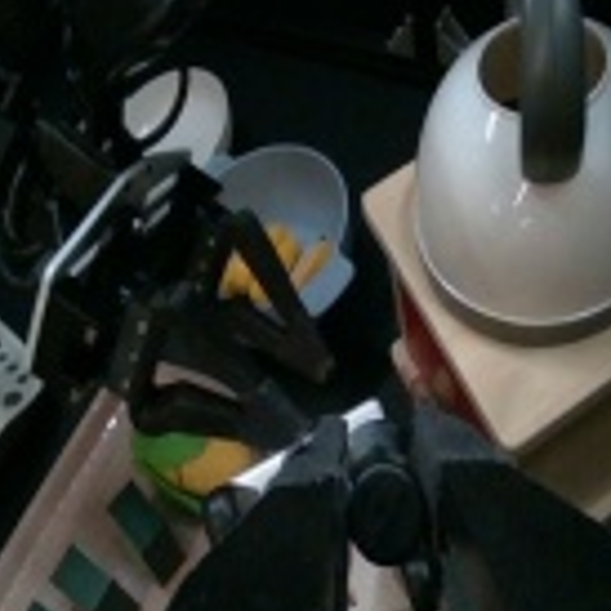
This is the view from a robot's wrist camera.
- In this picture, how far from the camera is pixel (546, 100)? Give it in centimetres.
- Roughly 25.5 cm.
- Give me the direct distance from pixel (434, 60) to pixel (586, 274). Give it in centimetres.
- Roughly 33.0 cm.
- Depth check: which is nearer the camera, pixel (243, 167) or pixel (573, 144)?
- Pixel (573, 144).
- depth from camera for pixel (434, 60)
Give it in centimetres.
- Roughly 58.5 cm.
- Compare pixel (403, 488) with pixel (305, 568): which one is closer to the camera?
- Pixel (305, 568).
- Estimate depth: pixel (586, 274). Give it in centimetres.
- Roughly 28.7 cm.
